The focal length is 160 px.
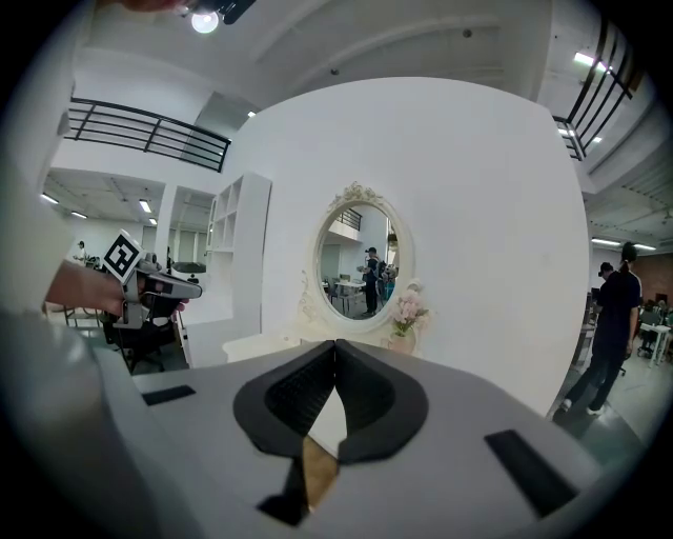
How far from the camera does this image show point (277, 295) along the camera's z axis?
1096 millimetres

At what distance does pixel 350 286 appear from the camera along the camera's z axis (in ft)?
2.60

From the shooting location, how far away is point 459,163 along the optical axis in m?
0.48

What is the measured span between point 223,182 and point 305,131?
2.08 m

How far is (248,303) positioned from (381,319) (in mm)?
1028

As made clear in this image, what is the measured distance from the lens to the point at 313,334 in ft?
2.60

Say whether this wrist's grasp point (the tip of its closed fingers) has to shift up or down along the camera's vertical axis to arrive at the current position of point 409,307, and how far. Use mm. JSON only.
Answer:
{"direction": "down", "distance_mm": 75}

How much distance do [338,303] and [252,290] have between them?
75.9 cm

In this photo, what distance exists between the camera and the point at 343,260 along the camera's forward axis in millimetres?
822

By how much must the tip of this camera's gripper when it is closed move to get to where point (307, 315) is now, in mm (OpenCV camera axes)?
(-163, 228, 771)

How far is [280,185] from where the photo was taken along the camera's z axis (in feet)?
3.75

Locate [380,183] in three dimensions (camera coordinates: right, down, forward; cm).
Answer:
(19.7, -37.9, 67.8)

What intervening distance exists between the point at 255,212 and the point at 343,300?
96.4cm

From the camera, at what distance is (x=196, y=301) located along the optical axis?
121.7 cm

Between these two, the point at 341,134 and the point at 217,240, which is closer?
the point at 341,134

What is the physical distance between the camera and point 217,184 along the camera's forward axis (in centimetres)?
235.0

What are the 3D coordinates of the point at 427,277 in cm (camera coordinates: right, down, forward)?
(34.5, 4.4, 56.6)

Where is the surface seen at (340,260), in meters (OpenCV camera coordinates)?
(0.014, -0.028, 0.831)

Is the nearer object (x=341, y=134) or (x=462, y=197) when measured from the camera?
(x=462, y=197)

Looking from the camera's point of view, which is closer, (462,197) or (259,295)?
(462,197)

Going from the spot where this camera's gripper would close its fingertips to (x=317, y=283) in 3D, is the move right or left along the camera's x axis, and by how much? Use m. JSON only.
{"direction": "left", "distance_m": 0.104}

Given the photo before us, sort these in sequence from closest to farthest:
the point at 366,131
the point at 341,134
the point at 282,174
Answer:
the point at 366,131 → the point at 341,134 → the point at 282,174

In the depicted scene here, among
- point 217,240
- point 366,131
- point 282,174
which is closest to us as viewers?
point 366,131

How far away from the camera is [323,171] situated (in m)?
0.88

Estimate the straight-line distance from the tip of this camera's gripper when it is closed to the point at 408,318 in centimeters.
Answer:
41.6

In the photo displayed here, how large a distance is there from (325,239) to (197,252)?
4967mm

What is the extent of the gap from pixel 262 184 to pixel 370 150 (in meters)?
0.91
